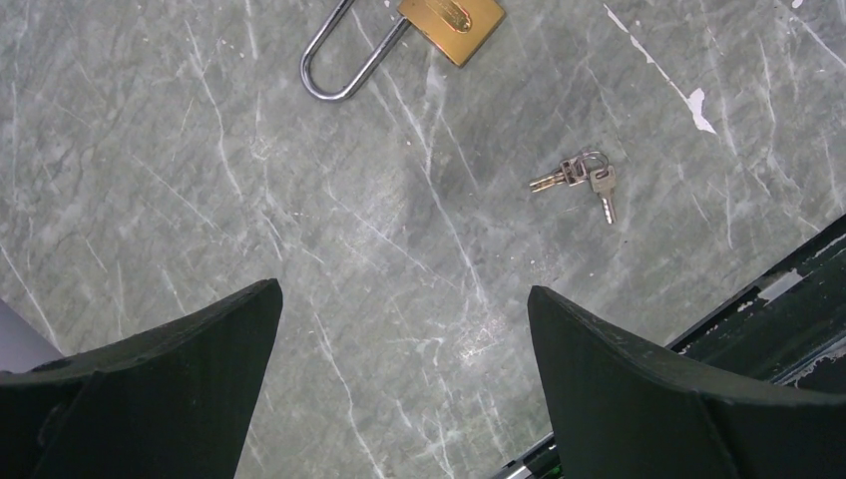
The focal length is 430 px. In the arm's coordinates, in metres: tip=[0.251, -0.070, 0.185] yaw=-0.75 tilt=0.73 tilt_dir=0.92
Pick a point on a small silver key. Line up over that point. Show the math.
Small silver key: at (604, 179)
Going straight down, the gripper lands at: (437, 228)
Offset right in the picture ≈ 0.117 m
Offset up in the picture ≈ 0.038 m
Picture right, in the arm's axes = (cos(yaw), sin(yaw)) = (cos(-0.75), sin(-0.75)) = (0.732, -0.682)
Picture up, in the arm's axes = (-sin(yaw), cos(yaw)) = (0.682, 0.732)
Move = offset right * picture right + offset up * picture up = 0.117 * (0.732, -0.682) + 0.038 * (0.682, 0.732) = (0.112, -0.052) m
New position = tip + move = (0.251, -0.070) + (0.112, -0.052) = (0.363, -0.122) m
Length of the move = sqrt(0.112^2 + (-0.052)^2) = 0.123 m
Lined up already (within 0.02 m)? 0.123 >= 0.02, so no
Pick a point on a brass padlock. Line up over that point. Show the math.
Brass padlock: at (456, 22)
Going straight down, the gripper lands at: (437, 228)
Offset right in the picture ≈ 0.012 m
Offset up in the picture ≈ 0.138 m
Picture right, in the arm's axes = (cos(yaw), sin(yaw)) = (cos(-0.75), sin(-0.75)) = (0.732, -0.682)
Picture up, in the arm's axes = (-sin(yaw), cos(yaw)) = (0.682, 0.732)
Move = offset right * picture right + offset up * picture up = 0.012 * (0.732, -0.682) + 0.138 * (0.682, 0.732) = (0.103, 0.093) m
New position = tip + move = (0.251, -0.070) + (0.103, 0.093) = (0.354, 0.023) m
Length of the move = sqrt(0.103^2 + 0.093^2) = 0.139 m
Lined up already (within 0.02 m)? 0.139 >= 0.02, so no
